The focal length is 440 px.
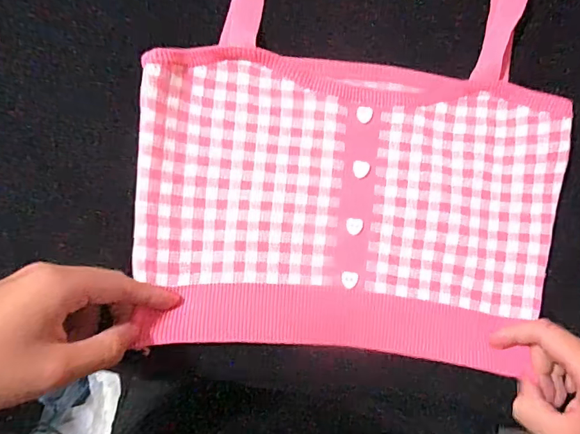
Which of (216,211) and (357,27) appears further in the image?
(357,27)

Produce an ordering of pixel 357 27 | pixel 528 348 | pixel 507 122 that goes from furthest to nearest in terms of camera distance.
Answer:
pixel 357 27 → pixel 507 122 → pixel 528 348

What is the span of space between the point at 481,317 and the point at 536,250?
0.222 ft

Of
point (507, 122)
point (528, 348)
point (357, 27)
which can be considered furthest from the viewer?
point (357, 27)

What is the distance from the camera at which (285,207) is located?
0.342 m

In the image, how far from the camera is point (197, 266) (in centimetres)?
34.3

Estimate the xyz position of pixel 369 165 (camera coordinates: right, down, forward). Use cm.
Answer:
(6.3, -4.0, 34.5)

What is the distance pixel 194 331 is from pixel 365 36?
0.504 metres

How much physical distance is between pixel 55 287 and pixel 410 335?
238mm

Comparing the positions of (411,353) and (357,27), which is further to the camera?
(357,27)

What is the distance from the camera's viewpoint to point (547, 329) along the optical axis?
285 millimetres

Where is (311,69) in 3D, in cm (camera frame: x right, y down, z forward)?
(1.8, -11.9, 35.8)

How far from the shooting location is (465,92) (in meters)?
0.347

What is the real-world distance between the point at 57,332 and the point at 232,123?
0.607ft

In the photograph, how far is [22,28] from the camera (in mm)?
472

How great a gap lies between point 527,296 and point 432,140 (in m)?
0.142

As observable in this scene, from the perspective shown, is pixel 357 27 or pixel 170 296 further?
pixel 357 27

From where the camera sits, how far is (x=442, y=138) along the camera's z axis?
346 millimetres

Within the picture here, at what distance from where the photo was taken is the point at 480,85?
34.6 centimetres

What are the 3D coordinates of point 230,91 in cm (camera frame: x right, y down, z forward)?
(-4.5, -9.9, 35.7)

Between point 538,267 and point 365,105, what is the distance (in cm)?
18.6

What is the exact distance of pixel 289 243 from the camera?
0.340 m

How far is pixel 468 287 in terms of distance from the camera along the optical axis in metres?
0.329
